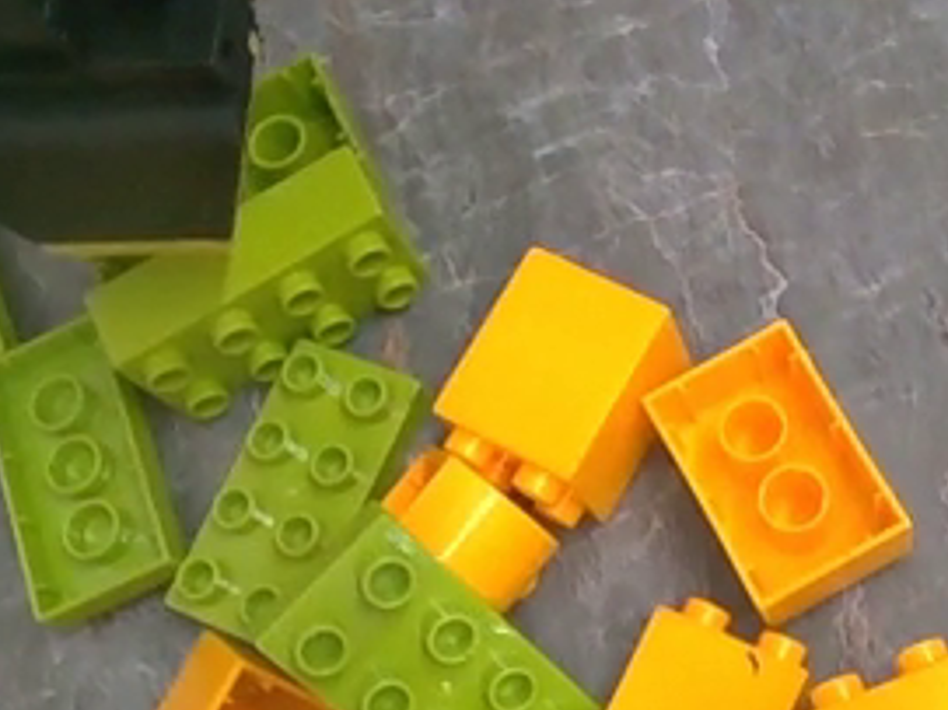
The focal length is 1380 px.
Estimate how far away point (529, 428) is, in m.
0.257
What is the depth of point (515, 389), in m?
0.260
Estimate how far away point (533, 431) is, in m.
0.257
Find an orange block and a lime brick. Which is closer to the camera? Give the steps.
Orange block: pixel (785, 484), depth: about 25.7 cm
Lime brick: pixel (78, 470), depth: about 29.7 cm
Comparison: 25.7 < 29.7
Closer: orange block
